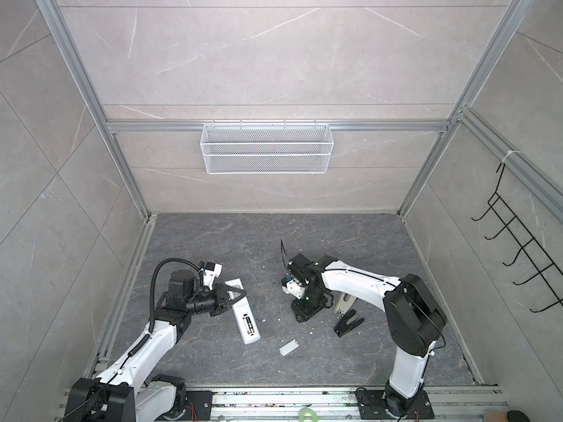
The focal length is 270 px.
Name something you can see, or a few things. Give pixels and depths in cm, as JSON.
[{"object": "white battery cover", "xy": [287, 348], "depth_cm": 85.2}, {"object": "green tape roll", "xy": [307, 410], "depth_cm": 74.8}, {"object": "black wire hook rack", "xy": [547, 271], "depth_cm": 64.5}, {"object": "white wire mesh basket", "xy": [250, 153], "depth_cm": 95.2}]
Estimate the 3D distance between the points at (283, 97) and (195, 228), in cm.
62.4
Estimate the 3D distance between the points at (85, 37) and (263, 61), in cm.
49.9
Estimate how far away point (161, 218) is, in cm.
122.2
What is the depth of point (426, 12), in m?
0.710
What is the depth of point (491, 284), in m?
0.806
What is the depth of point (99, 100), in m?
0.873
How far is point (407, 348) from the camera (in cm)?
51.4
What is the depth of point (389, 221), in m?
1.213
